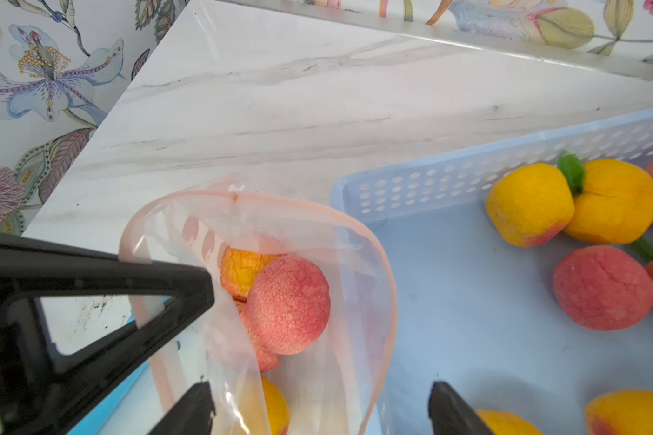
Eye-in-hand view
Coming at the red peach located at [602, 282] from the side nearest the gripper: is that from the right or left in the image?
left
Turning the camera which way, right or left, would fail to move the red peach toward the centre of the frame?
left
